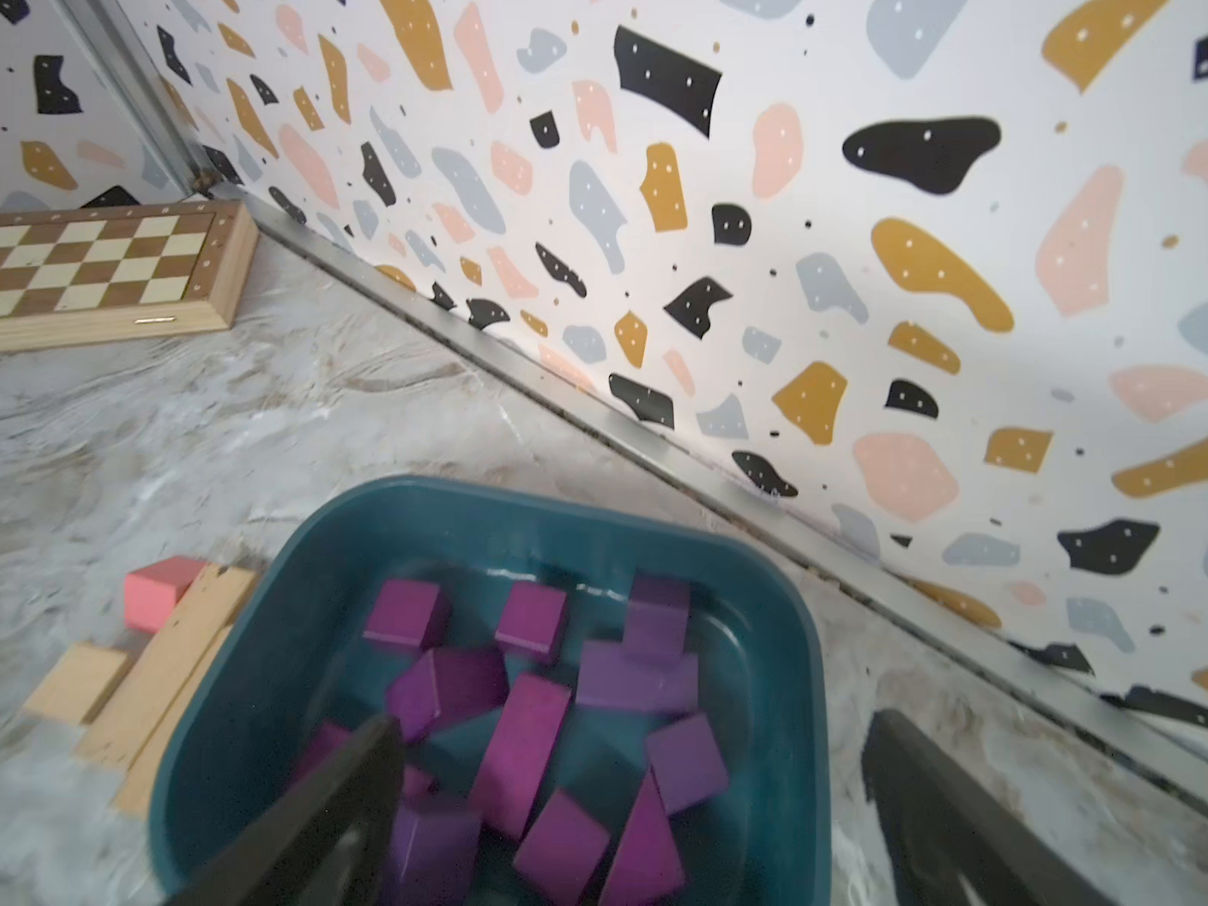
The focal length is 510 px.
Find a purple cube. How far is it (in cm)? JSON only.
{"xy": [559, 854], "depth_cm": 20.3}
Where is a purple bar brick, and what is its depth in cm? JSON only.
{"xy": [524, 738], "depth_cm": 23.6}
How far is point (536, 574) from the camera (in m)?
0.286
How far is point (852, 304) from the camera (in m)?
0.241
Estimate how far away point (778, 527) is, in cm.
34.8
